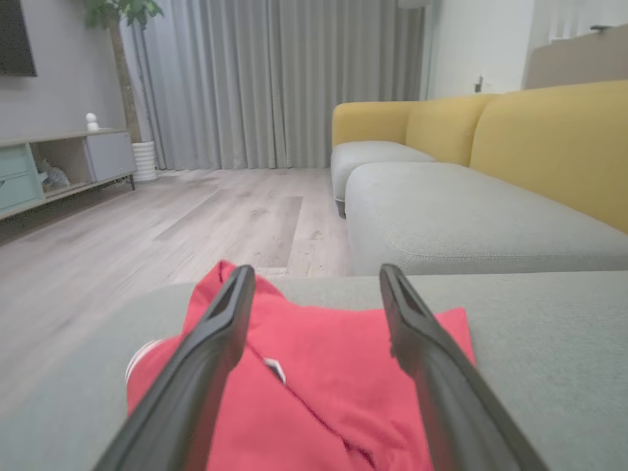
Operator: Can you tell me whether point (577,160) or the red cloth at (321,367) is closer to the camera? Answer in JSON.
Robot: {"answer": "red cloth at (321,367)"}
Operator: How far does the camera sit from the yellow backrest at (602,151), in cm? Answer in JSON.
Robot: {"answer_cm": 80.8}
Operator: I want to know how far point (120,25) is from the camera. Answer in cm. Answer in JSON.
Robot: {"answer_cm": 301.9}
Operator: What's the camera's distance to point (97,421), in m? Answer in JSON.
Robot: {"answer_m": 0.240}
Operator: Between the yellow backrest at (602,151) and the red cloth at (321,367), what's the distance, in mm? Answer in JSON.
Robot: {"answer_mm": 986}
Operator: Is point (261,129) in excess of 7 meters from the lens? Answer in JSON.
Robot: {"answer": false}
